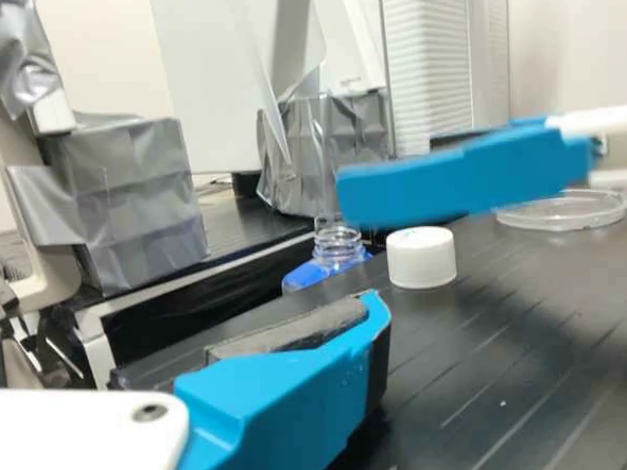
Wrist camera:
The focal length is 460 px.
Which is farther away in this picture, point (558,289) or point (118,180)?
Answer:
Point (118,180) sits farther back.
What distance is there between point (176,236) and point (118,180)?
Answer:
The distance is about 0.057m.
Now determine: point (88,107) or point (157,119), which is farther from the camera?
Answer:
I'd go with point (88,107).
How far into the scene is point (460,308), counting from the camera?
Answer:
The depth is 0.230m.
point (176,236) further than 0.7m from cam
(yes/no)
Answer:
No.
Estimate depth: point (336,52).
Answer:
About 0.449m.
